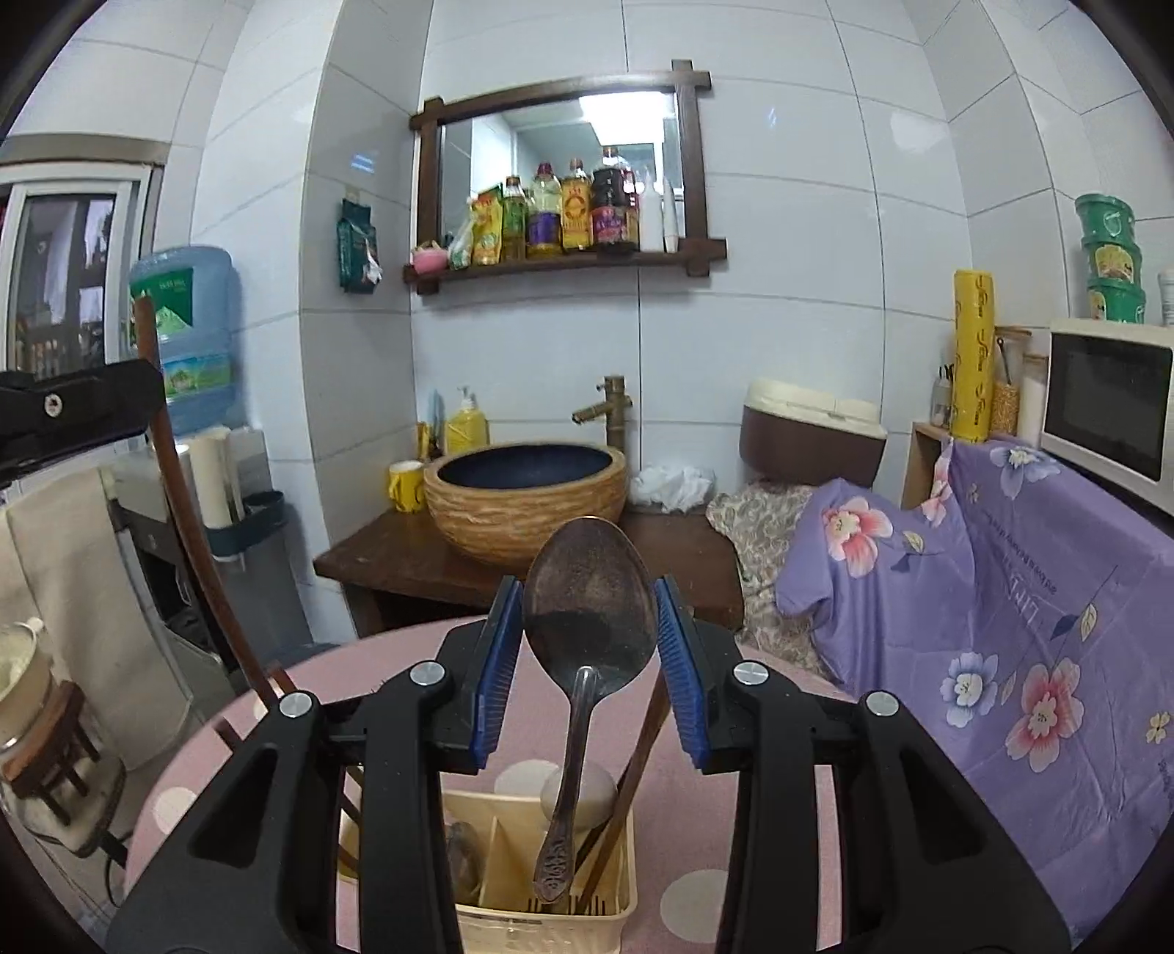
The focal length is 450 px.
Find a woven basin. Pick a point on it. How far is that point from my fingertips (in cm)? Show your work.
Where the fingertips would meet: pixel (592, 597), depth ≈ 12.9 cm
Woven basin: pixel (495, 501), depth ≈ 68.2 cm
Forward = object depth − fingertip depth = 68.2 − 12.9 = 55.3 cm
Right of the fingertips ≈ -14.4 cm
Down from the fingertips ≈ 0.7 cm
Straight-line distance = √(forward² + right² + down²) = √(55.3² + (-14.4)² + 0.7²) = 57.1 cm
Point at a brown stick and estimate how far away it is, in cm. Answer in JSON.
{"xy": [605, 849], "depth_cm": 16.9}
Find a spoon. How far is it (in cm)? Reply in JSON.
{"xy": [588, 604], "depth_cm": 10.7}
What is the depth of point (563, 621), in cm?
10.7
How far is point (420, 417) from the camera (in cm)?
114.5
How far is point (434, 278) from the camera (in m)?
0.968
